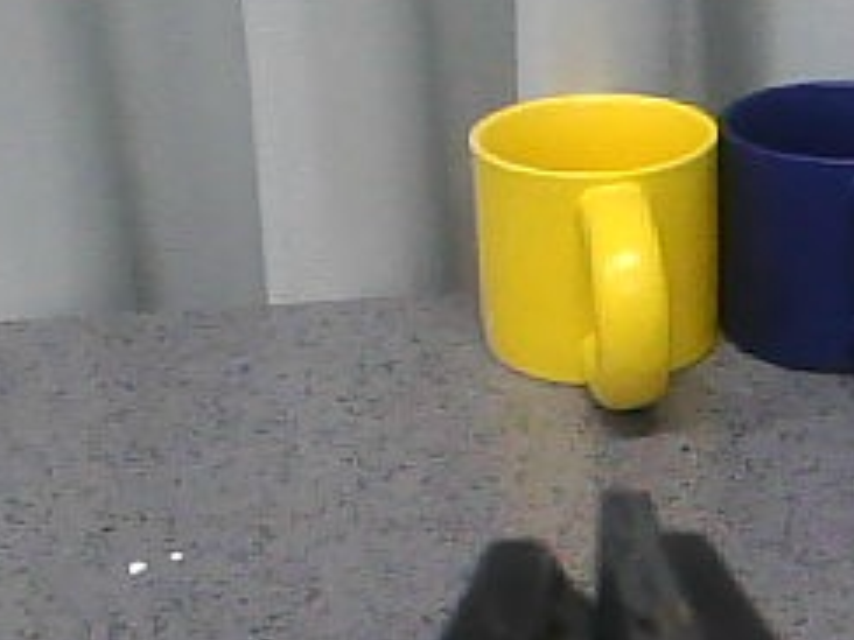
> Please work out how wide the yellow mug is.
Roughly 8.3 centimeters
